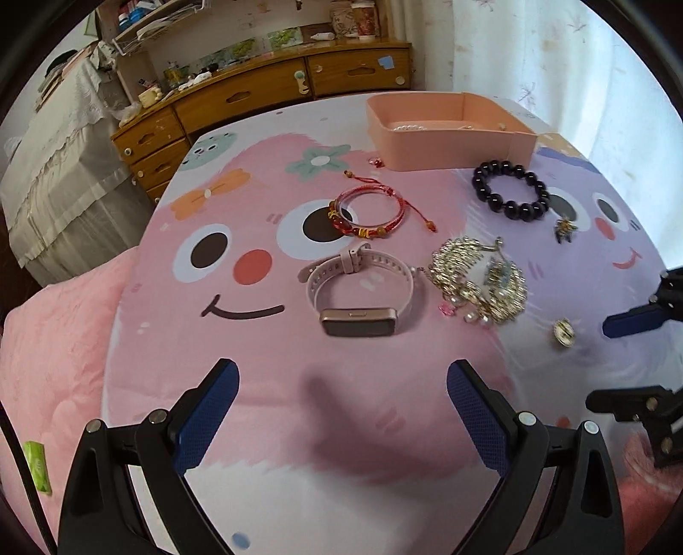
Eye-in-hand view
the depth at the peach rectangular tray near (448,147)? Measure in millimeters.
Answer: 211 mm
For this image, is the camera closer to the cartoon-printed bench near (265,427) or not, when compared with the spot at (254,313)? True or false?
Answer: True
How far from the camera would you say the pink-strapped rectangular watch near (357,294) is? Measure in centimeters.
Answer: 17.3 cm
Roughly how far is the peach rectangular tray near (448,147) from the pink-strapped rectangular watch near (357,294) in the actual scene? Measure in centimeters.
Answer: 17.3 cm
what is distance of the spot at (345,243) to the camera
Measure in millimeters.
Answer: 197 mm
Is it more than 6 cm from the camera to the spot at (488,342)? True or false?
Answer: True
